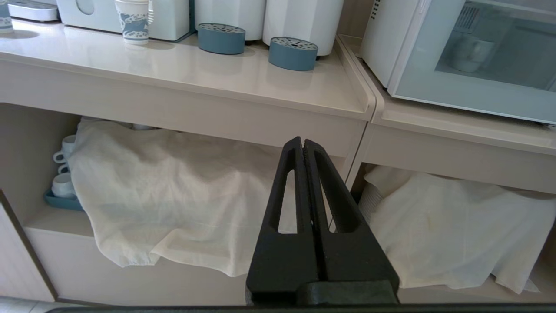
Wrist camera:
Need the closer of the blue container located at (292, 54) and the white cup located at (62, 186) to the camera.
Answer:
the blue container
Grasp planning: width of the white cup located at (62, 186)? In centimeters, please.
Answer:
about 6.6 cm
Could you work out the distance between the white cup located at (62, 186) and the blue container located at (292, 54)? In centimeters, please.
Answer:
about 75.2 cm
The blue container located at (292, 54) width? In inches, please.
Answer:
about 4.4 in
